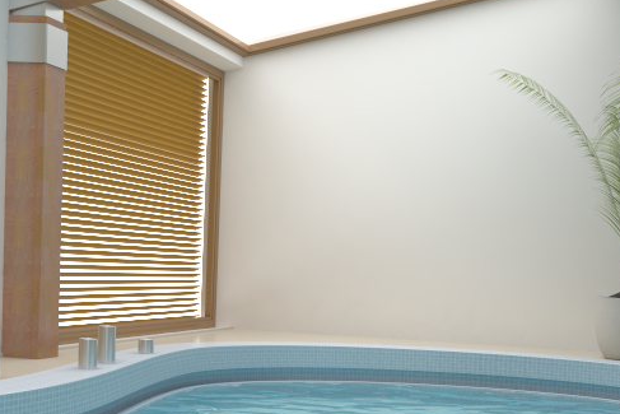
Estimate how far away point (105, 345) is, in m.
7.635
